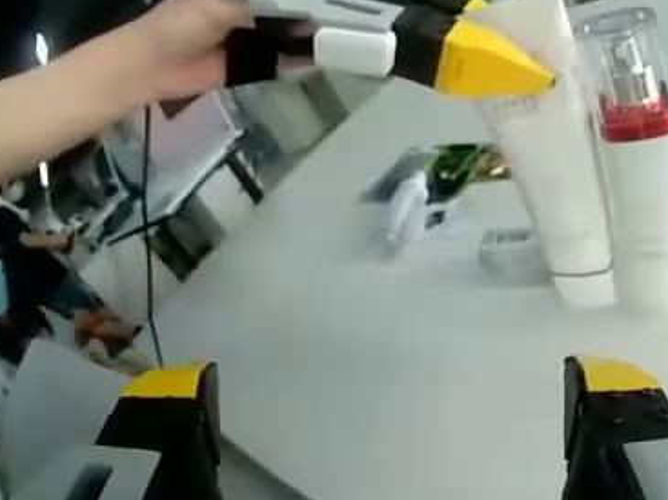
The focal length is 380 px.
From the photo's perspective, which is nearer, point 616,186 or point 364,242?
point 616,186

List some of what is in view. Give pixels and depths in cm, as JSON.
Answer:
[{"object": "white tube", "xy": [550, 164], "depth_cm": 15.6}, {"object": "pump bottle", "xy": [639, 164], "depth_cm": 12.0}, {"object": "white table", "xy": [412, 377], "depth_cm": 25.3}]

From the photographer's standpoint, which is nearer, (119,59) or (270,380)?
(119,59)

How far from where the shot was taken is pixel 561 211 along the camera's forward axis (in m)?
0.169

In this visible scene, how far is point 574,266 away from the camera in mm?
188

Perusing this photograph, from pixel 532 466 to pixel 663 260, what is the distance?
0.126 m

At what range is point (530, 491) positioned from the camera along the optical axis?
147mm

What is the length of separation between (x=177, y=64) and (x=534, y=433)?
0.278 m

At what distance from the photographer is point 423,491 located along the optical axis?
18.3 cm

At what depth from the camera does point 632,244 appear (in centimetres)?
15.1

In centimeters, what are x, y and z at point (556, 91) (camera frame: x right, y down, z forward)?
(9.3, -6.6, 13.3)

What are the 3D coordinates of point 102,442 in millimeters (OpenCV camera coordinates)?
(-56, 47, 72)

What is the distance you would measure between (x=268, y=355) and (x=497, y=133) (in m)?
0.294

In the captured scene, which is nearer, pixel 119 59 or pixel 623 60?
pixel 623 60

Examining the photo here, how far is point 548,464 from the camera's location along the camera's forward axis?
15.3 cm

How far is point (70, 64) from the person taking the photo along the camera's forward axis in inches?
6.66

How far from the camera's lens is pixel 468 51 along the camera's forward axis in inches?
4.88

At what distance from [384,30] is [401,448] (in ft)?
0.740
